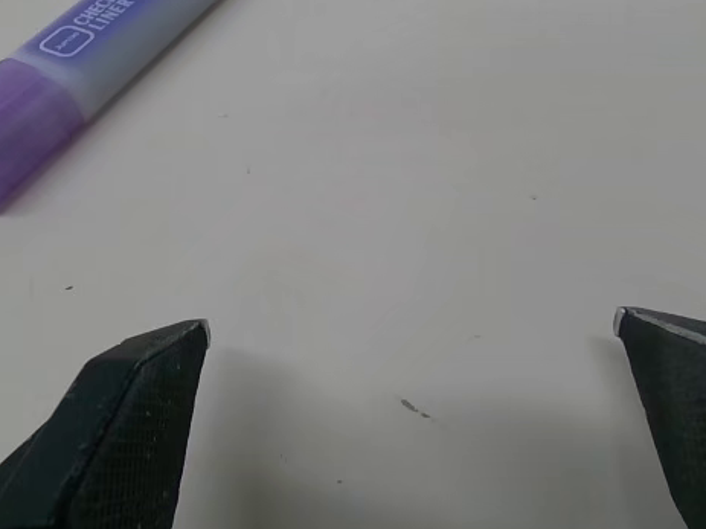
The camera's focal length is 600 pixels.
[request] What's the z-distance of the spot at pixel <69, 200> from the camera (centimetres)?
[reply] approx. 15.0 centimetres
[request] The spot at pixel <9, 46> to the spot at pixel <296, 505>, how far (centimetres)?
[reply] approx. 17.2 centimetres
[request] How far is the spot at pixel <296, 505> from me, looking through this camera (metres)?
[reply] approx. 0.099 metres
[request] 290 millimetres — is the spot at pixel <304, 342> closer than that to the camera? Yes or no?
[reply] yes
